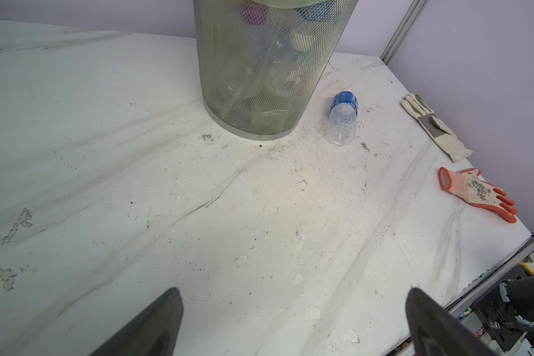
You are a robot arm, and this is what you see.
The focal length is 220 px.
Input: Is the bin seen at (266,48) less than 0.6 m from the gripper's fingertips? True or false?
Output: true
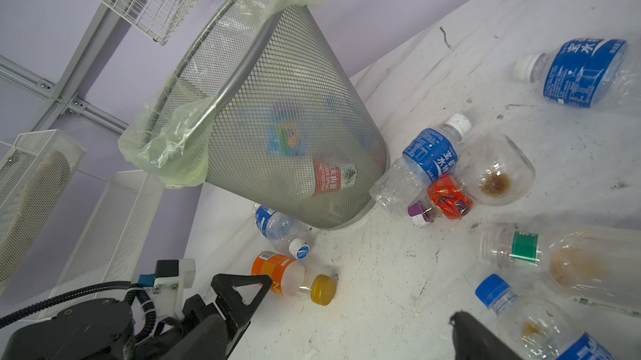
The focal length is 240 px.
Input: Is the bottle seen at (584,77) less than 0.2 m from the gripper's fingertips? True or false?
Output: false
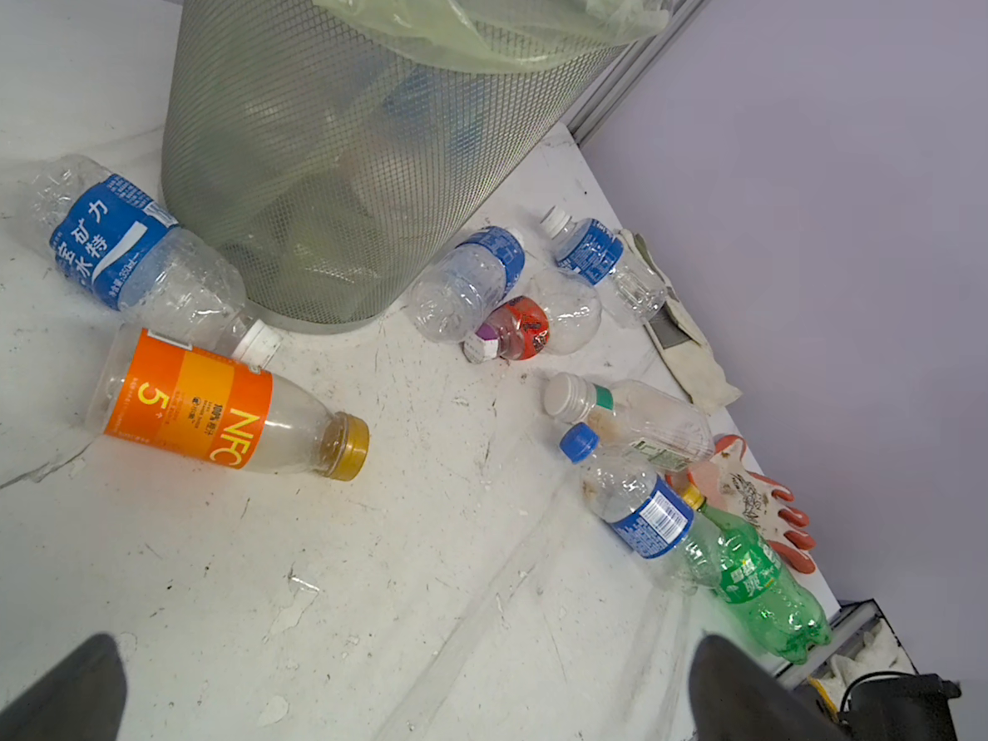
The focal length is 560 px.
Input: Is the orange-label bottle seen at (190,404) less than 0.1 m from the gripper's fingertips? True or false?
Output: false
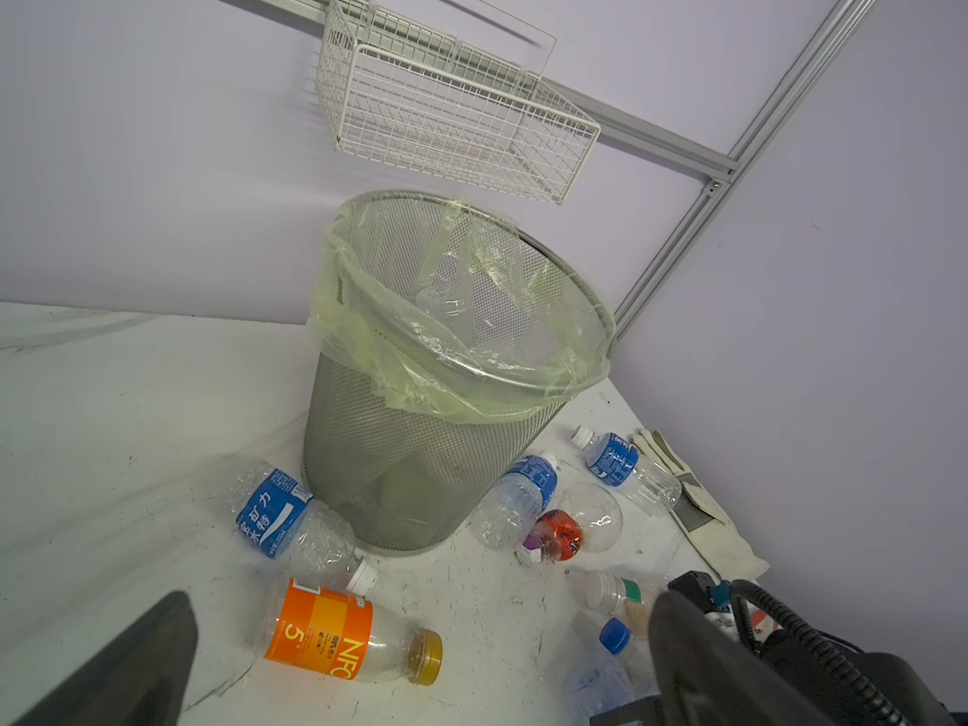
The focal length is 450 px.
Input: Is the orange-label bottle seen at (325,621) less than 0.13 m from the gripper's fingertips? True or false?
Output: false
